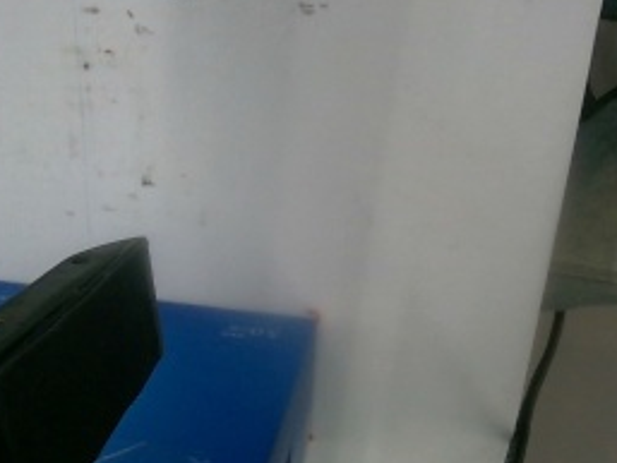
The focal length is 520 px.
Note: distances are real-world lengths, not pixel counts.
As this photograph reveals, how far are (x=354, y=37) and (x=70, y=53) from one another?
0.169m

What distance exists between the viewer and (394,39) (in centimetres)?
29.4

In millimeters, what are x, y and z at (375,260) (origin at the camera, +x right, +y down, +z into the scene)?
(44, 18, 331)

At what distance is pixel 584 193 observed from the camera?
410 millimetres

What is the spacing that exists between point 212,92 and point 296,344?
0.159 meters

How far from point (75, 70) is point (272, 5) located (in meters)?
0.126

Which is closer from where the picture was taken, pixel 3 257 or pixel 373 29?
pixel 373 29

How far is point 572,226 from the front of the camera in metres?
0.410

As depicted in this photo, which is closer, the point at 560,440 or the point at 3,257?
the point at 3,257

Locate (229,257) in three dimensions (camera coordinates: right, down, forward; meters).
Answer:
(-0.050, 0.017, 0.345)

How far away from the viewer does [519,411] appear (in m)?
0.354

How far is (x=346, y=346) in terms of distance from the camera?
350 millimetres

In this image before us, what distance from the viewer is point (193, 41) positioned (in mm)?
312

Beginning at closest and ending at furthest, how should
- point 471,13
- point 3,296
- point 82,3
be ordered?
point 471,13 → point 82,3 → point 3,296

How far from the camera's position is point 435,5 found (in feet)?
0.938

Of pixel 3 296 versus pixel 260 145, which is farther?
pixel 3 296

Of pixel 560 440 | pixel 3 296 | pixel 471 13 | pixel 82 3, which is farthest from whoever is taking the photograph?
pixel 560 440

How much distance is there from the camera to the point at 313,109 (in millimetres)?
312

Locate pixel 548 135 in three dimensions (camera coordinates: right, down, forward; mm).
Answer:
(141, -57, 294)

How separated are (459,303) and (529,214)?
71 millimetres

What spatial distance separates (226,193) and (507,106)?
0.178 m

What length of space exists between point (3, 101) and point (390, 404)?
12.42 inches

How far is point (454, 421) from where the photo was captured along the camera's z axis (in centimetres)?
35.3
